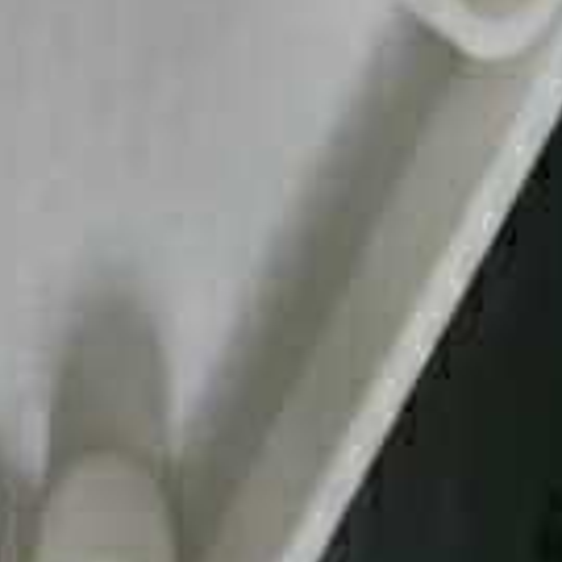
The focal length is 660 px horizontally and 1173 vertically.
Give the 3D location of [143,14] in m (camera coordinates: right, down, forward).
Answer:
(-0.028, -0.031, 0.131)

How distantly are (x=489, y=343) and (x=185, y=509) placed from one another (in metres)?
0.078

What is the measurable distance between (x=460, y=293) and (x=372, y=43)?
0.116 feet

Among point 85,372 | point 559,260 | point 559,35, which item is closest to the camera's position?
point 559,35

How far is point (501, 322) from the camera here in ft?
0.555

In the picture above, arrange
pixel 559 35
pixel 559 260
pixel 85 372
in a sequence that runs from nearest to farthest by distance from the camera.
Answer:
pixel 559 35 < pixel 85 372 < pixel 559 260

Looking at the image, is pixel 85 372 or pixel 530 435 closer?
pixel 85 372

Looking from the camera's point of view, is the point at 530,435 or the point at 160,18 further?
the point at 530,435

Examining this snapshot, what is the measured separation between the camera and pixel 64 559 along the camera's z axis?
127 millimetres

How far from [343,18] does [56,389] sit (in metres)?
0.077

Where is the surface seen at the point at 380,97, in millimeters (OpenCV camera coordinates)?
(22, -23, 145)

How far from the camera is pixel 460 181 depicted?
13.2 cm

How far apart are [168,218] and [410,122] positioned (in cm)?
5.4

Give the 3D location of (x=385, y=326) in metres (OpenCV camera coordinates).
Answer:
(0.021, 0.005, 0.135)

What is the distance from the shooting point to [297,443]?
5.73 inches

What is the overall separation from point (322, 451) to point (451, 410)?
48 mm

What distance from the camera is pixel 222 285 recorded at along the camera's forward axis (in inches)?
5.77

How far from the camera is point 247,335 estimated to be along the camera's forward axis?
150 mm

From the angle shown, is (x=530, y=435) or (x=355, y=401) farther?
(x=530, y=435)

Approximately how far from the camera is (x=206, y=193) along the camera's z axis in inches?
5.57

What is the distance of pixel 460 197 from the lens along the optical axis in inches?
5.12

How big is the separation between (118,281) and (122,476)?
0.079 feet

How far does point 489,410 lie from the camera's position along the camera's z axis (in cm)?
17.4
